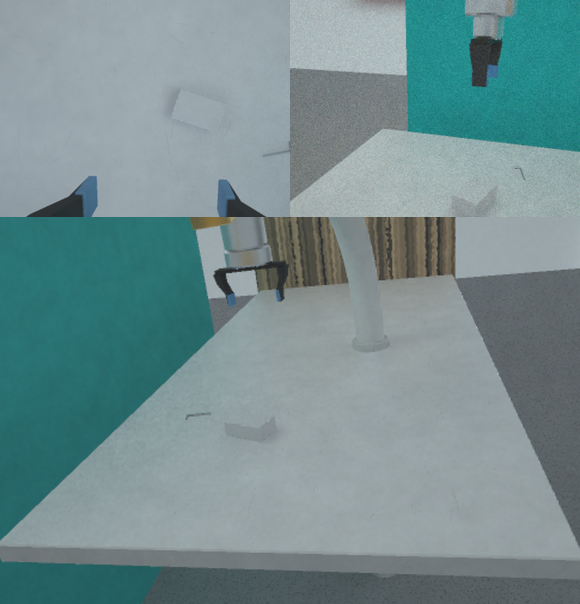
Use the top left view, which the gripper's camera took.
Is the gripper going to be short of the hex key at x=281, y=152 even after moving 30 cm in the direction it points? Nope
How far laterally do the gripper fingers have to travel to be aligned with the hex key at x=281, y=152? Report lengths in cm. 18.7 cm to the right
